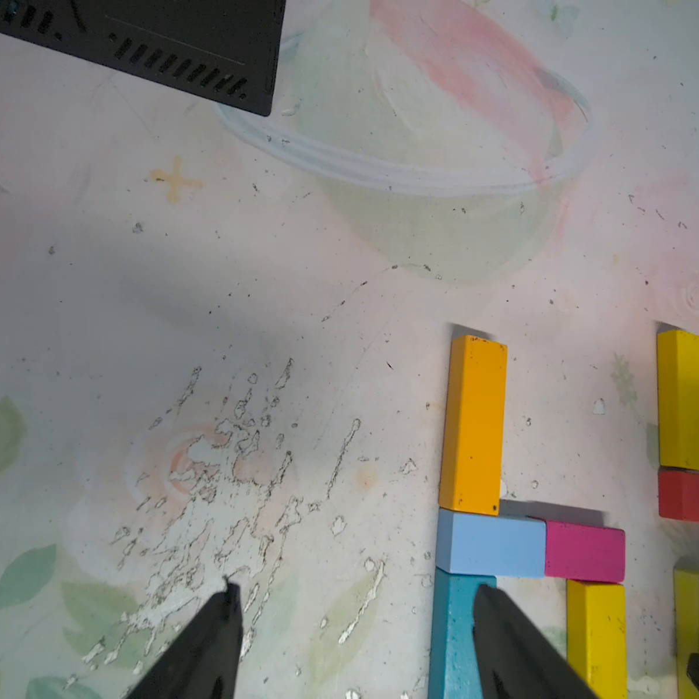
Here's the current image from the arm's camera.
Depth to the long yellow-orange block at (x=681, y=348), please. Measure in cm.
It's about 27.3 cm away.
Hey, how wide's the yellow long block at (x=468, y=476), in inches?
Best guess: 1.3 in.
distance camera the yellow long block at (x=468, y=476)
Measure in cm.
That's 20.7 cm.
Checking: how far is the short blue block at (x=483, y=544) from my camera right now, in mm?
It's about 205 mm away.
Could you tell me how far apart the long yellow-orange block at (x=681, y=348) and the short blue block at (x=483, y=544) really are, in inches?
approx 7.9 in
